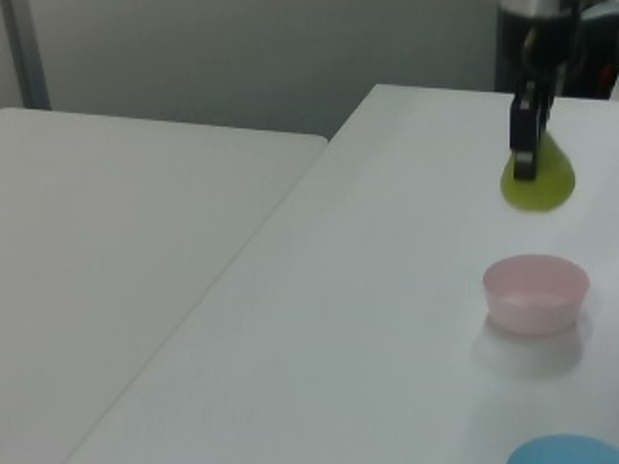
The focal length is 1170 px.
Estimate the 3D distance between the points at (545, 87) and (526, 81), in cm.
2.8
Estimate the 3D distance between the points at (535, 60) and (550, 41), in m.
0.023
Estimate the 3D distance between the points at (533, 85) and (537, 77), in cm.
0.9
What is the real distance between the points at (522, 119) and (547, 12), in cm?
10.3
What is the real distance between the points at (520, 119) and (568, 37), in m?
0.088
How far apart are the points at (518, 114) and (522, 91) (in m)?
0.028
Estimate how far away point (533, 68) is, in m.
1.141
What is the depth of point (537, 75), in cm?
114.5
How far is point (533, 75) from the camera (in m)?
1.146
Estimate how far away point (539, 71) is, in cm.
114.3
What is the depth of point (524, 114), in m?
1.143
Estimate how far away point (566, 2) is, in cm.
109.5
